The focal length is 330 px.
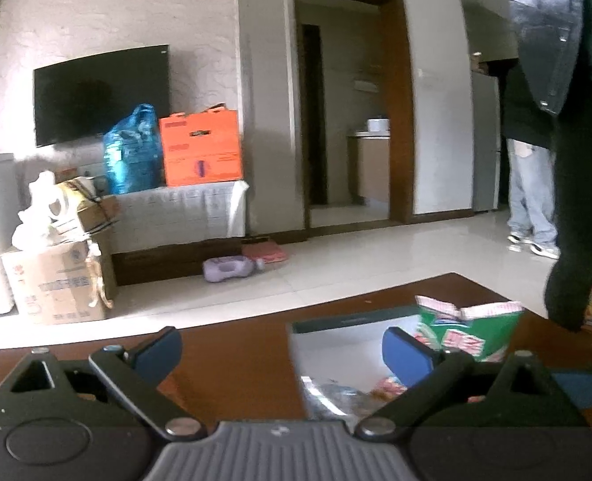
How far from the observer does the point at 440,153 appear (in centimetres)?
292.7

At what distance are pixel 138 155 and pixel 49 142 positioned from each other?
2.495ft

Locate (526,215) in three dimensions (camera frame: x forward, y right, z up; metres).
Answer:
(2.236, 1.909, 0.213)

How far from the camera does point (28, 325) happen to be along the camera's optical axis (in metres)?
1.226

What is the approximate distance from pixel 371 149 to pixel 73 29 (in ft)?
10.299

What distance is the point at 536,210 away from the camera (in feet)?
6.658

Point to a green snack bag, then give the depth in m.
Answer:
(472, 331), 0.254 m

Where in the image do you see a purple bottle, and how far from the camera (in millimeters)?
[228, 267], 1781 millimeters

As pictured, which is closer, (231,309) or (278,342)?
(278,342)

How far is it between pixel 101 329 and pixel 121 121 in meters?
1.208

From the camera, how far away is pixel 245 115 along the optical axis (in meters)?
2.145

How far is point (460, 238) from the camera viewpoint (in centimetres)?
248.5

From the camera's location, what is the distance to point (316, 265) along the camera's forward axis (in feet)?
6.542

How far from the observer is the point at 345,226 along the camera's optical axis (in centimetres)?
277.6

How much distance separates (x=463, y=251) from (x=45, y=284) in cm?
259.9

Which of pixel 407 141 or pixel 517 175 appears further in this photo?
pixel 407 141

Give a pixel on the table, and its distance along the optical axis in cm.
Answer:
(228,354), 38.1 cm

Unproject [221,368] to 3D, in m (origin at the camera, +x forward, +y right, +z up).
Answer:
(0.356, -0.085, -0.149)

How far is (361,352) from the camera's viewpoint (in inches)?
14.32
